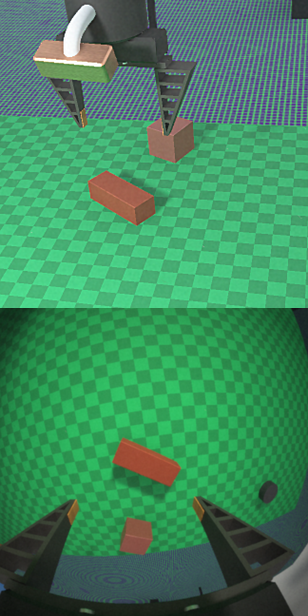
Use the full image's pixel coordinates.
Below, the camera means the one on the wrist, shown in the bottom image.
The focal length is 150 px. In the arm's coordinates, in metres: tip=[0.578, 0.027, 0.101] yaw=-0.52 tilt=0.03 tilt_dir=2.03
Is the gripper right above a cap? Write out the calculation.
Cap: pixel (267, 492)
Where the gripper would land: (136, 468)
Error right in the image ≈ 0.238 m
Error up in the image ≈ -0.052 m
Image right, in the arm's axes = (cos(yaw), sin(yaw)) = (cos(-0.52), sin(-0.52)) = (0.868, -0.497)
Image up, in the arm's axes = (-sin(yaw), cos(yaw)) = (0.497, 0.868)
Move = error right × image right + error up × image up = 0.238 × (0.868, -0.497) + (-0.052) × (0.497, 0.868) = (0.181, -0.163) m
Target = tip + move = (0.578, 0.027) + (0.181, -0.163) = (0.759, -0.136) m
Length of the move = √(0.181² + (-0.163)²) = 0.244 m
Lined up (within 0.02 m)? 0.244 ≥ 0.02, so no
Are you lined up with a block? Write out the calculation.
Block: pixel (146, 462)
Where the gripper would land: (136, 468)
Error right in the image ≈ 0.012 m
Error up in the image ≈ 0.008 m
Image right, in the arm's axes = (cos(yaw), sin(yaw)) = (cos(-0.52), sin(-0.52)) = (0.868, -0.497)
Image up, in the arm's axes = (-sin(yaw), cos(yaw)) = (0.497, 0.868)
Move = error right × image right + error up × image up = 0.012 × (0.868, -0.497) + 0.008 × (0.497, 0.868) = (0.014, 0.001) m
Target = tip + move = (0.578, 0.027) + (0.014, 0.001) = (0.592, 0.028) m
Length of the move = √(0.014² + 0.001²) = 0.014 m
Lined up (within 0.02 m)? 0.014 < 0.02, so yes
